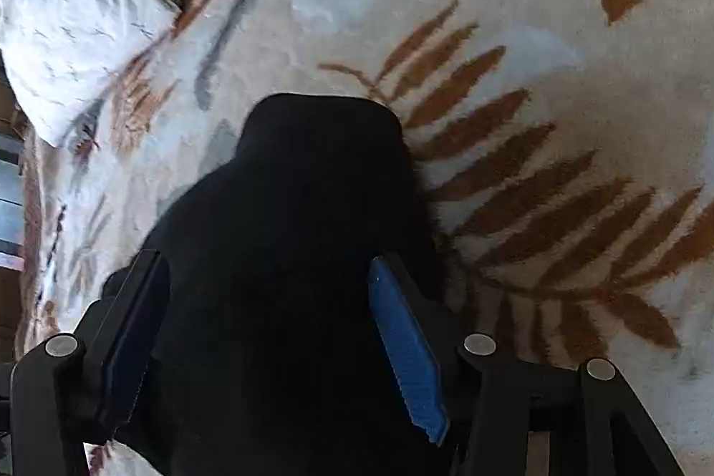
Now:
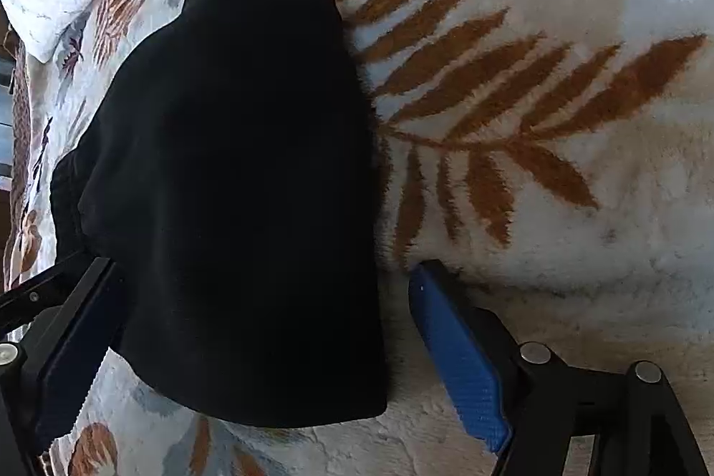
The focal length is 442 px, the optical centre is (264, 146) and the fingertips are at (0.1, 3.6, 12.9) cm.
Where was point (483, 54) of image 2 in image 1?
[571, 198]
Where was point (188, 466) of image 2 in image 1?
out of view
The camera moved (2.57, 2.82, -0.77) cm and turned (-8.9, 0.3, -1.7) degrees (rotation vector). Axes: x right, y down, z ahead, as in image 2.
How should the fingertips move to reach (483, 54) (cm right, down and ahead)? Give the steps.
Match in image 1: (571, 198)
Lens distortion: too large to triangulate
Estimated depth: about 11.4 cm
Right of the camera: about 6.3 cm
Down from the camera: about -2.7 cm
Offset = (right, down, depth) - fingertips = (6.3, -2.7, 11.4) - (0.1, 3.6, 12.9) = (6.2, -6.3, -1.5) cm
Between the fingers? no
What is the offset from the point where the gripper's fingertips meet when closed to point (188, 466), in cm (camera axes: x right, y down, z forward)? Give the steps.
Match in image 1: out of view, so can't triangulate
Estimated depth: about 17.2 cm
Right of the camera: about -3.7 cm
Down from the camera: about 15.7 cm
Offset = (right, down, depth) - fingertips = (-3.7, 15.7, 17.2) - (0.1, 3.6, 12.9) = (-3.8, 12.1, 4.3) cm
Between the fingers? no
